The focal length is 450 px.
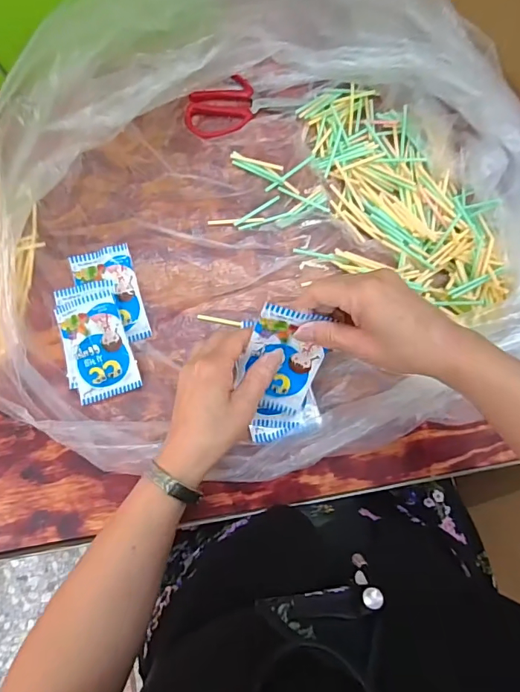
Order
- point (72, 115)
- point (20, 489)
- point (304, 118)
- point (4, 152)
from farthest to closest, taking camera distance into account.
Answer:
point (304, 118), point (20, 489), point (72, 115), point (4, 152)

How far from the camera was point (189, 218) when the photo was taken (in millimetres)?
491

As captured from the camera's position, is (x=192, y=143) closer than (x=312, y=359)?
No

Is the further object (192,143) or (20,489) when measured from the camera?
(192,143)

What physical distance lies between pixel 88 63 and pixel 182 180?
0.454 feet

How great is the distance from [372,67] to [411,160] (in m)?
0.11

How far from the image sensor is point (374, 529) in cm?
39.7

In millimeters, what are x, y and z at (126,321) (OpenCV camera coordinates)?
(-140, -26, 462)

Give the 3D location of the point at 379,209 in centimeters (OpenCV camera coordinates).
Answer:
(12.8, -14.7, 49.5)

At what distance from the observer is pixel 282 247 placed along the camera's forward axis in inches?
19.26

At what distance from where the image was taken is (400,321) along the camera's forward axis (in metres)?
0.32

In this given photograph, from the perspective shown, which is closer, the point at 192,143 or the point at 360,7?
the point at 360,7

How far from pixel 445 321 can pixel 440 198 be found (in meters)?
0.23

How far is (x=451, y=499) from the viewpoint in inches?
19.76

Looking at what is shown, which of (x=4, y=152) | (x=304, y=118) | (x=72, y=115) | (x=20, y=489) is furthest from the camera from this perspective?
(x=304, y=118)

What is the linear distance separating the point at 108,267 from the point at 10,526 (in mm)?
281

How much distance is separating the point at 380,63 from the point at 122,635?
546 mm

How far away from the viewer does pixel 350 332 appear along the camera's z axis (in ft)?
1.16

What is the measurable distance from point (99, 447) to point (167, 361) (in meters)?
0.11

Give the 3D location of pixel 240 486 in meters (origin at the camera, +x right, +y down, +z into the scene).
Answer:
(-0.021, 0.141, 0.451)

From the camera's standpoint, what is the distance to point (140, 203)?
489mm

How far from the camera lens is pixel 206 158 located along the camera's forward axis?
0.51m

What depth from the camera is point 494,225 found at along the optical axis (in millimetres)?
474
